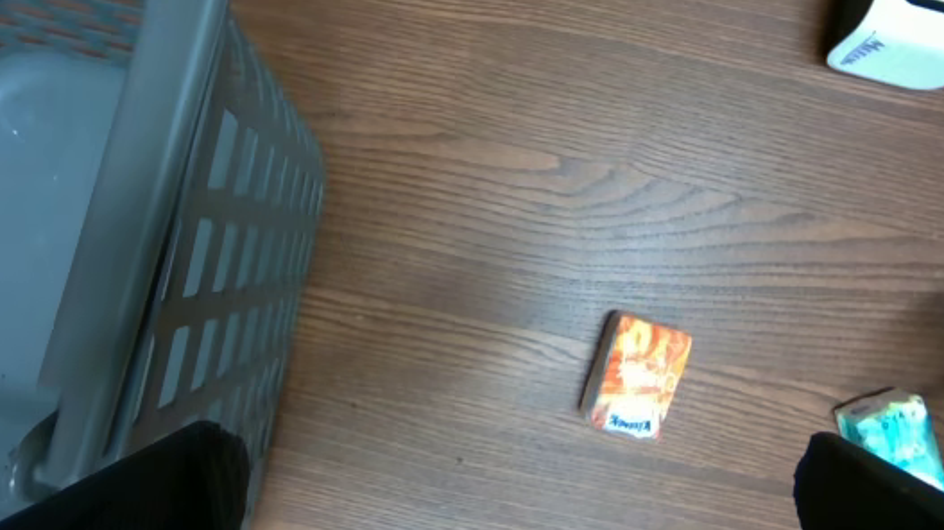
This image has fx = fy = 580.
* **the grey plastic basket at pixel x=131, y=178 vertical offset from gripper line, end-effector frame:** Up 3 centimeters
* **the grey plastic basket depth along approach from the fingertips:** 4 centimeters
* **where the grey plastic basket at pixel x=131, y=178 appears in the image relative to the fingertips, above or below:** Above
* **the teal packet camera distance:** 38 centimeters
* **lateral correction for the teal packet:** Right
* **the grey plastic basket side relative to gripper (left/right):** Left
